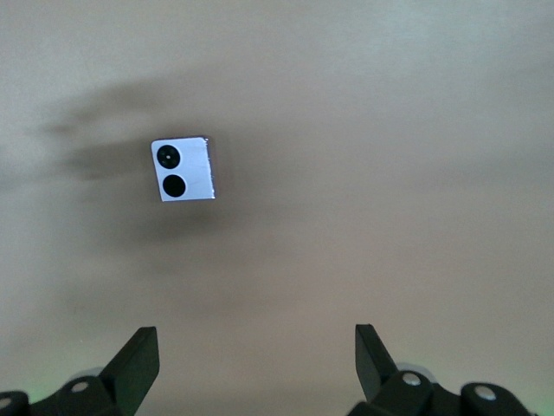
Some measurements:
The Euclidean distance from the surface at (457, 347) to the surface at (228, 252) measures 0.398 meters.
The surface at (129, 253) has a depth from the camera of 0.509 meters.
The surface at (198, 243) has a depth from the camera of 0.496 meters.
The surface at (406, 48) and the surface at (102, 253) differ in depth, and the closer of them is the surface at (406, 48).
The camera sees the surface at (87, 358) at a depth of 0.587 meters.
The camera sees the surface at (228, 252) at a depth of 0.499 meters.
